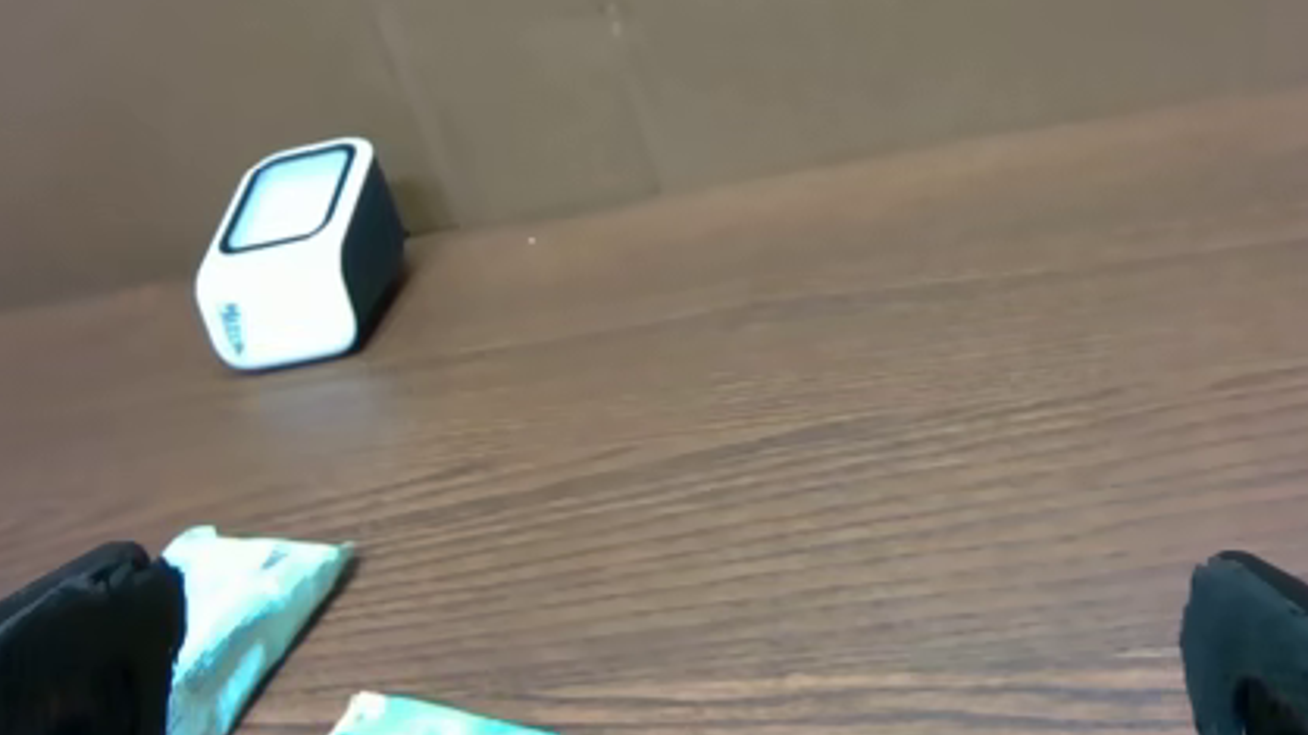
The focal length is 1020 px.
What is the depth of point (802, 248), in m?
0.545
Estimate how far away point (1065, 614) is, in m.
0.299
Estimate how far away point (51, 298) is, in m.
0.795
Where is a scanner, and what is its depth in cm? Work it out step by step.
Position in the image: (298, 254)
Edges: (196, 293), (400, 225)
Size in the image = sqrt((400 - 196)**2 + (293 - 225)**2) = 215 px
Physical size ~ 12.4 cm
Depth = focal length * physical size / size in the image = 1020 * 12.4 / 215 = 58.8 cm
